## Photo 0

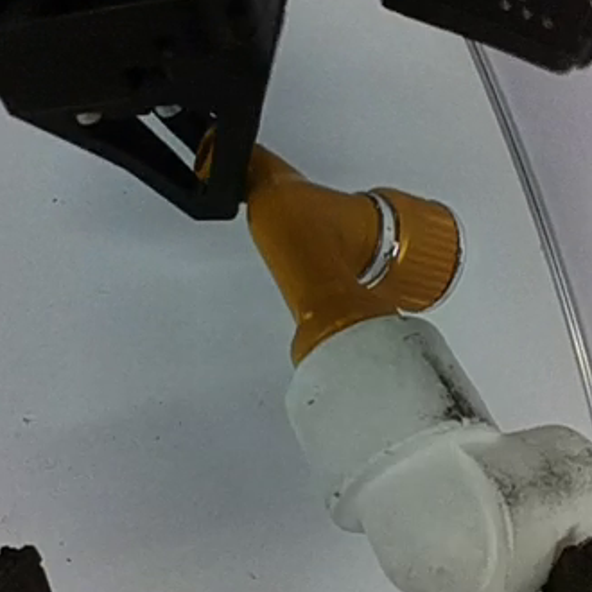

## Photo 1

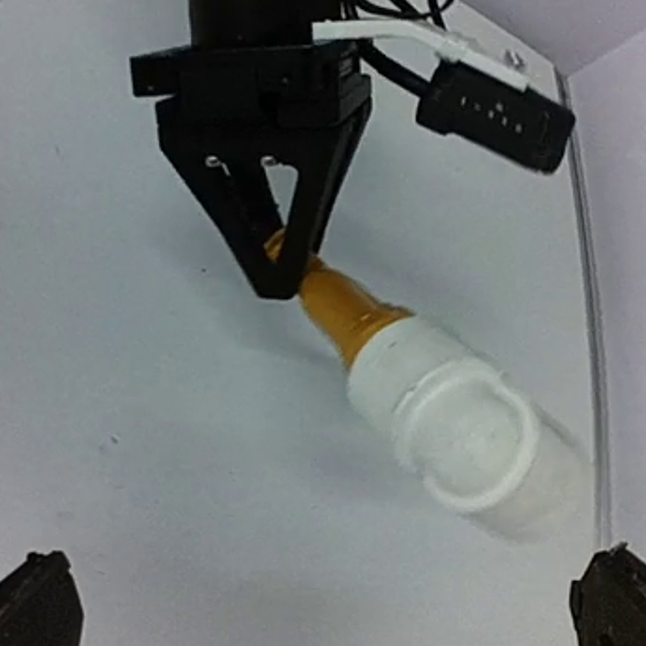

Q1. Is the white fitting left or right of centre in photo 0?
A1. Right.

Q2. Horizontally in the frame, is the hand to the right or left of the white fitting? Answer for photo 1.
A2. Left.

